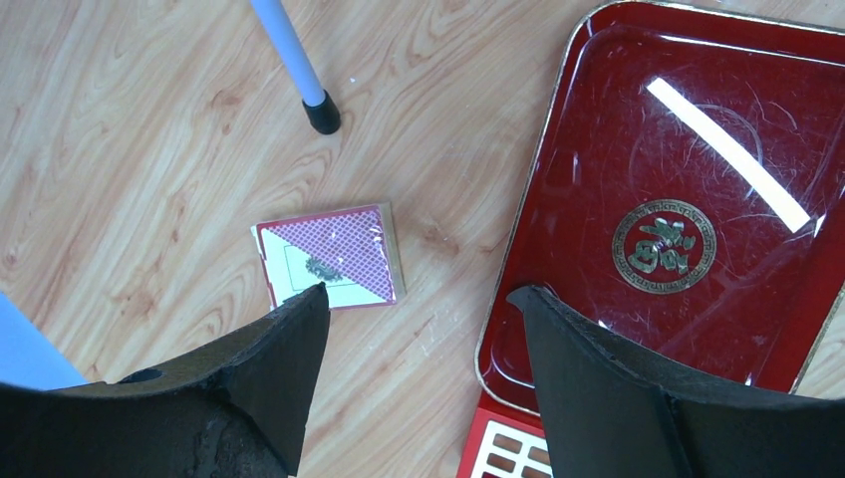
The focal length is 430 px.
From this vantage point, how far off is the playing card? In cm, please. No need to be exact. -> 28
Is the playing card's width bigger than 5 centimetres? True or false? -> True.
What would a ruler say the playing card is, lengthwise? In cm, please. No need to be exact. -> 9
